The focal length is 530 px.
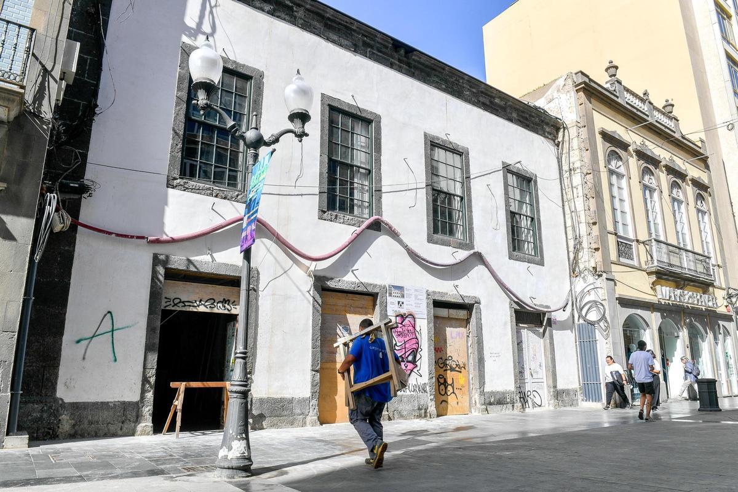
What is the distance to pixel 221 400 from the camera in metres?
9.86

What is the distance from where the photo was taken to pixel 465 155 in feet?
46.0

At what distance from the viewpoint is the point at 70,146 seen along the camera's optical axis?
8250 mm

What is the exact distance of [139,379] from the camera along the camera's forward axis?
26.8ft

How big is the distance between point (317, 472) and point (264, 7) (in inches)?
357

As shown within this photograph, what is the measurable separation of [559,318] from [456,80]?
288 inches

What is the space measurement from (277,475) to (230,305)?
4534mm

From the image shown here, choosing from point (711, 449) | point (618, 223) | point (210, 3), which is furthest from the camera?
point (618, 223)

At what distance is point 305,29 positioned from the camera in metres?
11.4

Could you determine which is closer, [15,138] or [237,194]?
[15,138]

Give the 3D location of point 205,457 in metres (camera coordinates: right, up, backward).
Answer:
(-1.95, -2.52, -6.34)

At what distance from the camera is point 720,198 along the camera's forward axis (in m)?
23.0

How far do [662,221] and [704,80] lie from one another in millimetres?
8930

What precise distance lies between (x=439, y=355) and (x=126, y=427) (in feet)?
22.6

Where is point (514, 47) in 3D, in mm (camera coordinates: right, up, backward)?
(7640, 10419, -28047)

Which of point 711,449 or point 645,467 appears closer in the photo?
point 645,467

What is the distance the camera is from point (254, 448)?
7117 mm

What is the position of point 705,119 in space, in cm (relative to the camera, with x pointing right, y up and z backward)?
(1435, 540, -2280)

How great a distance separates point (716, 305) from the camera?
2033cm

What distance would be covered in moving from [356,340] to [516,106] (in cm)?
1182

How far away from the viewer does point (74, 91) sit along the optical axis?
8414 millimetres

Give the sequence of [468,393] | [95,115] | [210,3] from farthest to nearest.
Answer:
[468,393], [210,3], [95,115]

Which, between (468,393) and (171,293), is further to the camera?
(468,393)
